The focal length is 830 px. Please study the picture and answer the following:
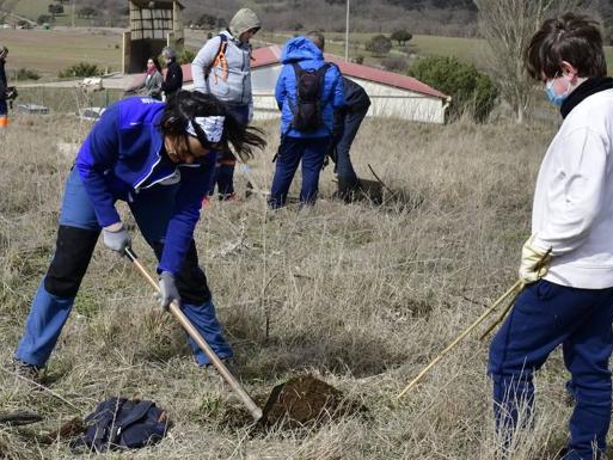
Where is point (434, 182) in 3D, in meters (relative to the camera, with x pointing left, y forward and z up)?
(-1.26, 8.21, 0.47)

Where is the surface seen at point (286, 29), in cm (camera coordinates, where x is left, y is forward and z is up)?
(171, 6980, 1684)

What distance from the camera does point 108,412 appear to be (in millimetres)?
3193

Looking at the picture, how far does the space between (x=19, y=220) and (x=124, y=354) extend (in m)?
2.70

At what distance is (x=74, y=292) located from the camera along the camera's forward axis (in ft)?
11.5

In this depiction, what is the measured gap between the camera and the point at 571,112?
257 cm

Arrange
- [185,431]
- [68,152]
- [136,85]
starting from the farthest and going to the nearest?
[136,85], [68,152], [185,431]

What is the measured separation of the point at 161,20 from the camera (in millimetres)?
29105

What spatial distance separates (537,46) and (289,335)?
6.97ft

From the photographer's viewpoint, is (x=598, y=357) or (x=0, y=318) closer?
(x=598, y=357)

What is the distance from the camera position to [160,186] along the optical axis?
3560mm

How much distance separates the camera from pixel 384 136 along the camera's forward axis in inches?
515

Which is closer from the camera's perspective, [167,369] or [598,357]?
[598,357]

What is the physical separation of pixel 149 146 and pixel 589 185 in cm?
170

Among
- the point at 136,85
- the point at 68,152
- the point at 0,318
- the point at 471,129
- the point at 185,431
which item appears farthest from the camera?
the point at 471,129

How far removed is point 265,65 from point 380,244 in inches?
625

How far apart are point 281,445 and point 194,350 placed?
0.92 metres

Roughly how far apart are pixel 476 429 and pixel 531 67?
1.38m

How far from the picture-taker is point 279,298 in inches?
180

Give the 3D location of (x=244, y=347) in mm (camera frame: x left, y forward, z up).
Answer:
(311, 4164, -586)

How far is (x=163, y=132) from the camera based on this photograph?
10.6 ft

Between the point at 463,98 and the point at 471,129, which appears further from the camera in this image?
the point at 463,98

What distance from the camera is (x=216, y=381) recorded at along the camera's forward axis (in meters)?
3.66
